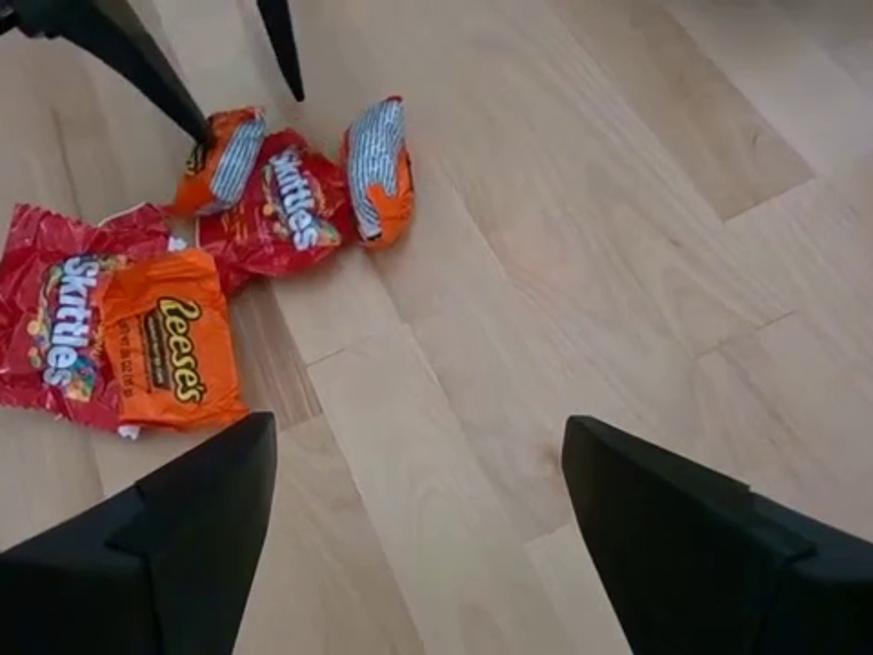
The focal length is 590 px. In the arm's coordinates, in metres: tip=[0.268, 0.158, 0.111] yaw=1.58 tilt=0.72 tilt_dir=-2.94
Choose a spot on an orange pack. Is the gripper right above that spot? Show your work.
Orange pack: pixel (220, 162)
Spot straight below the gripper: (452, 488)
Gap right in the image ≈ -0.091 m
Gap up in the image ≈ 0.134 m
Image right, in the arm's axes = (cos(yaw), sin(yaw)) = (cos(1.58), sin(1.58)) = (-0.009, 1.000)
Image up, in the arm's axes = (-sin(yaw), cos(yaw)) = (-1.000, -0.009)
Move = gap right × image right + gap up × image up = -0.091 × (-0.009, 1.000) + 0.134 × (-1.000, -0.009) = (-0.133, -0.092) m
New position = tip + move = (0.268, 0.158) + (-0.133, -0.092) = (0.135, 0.066) m
Distance to move = √((-0.133)² + (-0.092)²) = 0.162 m
Lined up (within 0.02 m)? 0.162 ≥ 0.02, so no
